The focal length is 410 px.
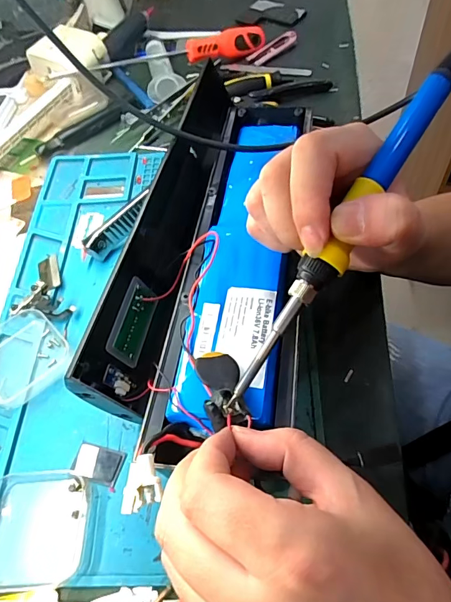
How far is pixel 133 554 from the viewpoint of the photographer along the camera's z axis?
232 mm

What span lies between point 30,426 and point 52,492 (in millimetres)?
50

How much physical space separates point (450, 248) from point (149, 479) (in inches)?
11.40

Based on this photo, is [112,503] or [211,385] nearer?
[211,385]

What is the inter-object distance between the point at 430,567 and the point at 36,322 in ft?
0.985

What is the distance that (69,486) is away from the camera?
257 millimetres

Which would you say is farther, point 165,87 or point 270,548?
point 165,87

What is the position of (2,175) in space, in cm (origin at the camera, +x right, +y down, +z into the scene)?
(-22.9, -12.8, 44.9)

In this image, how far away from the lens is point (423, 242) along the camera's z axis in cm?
32.0

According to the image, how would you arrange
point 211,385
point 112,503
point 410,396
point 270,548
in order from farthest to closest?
1. point 410,396
2. point 112,503
3. point 211,385
4. point 270,548

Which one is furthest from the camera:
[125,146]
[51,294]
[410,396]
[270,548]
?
[410,396]

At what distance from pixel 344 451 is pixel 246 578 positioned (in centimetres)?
13.4

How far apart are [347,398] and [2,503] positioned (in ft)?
0.757

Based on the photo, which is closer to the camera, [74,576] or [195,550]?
[195,550]

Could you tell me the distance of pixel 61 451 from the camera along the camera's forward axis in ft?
0.896

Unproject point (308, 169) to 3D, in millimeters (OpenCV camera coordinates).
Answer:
(37, -57, 182)

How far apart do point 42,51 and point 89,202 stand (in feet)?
0.657

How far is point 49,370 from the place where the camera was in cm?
30.0

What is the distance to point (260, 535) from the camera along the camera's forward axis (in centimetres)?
13.0

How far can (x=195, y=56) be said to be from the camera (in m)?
0.487

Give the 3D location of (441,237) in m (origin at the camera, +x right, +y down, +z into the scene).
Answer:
(0.173, -0.050, 0.322)

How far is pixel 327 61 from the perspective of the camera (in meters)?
0.478

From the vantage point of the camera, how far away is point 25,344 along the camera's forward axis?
1.051ft
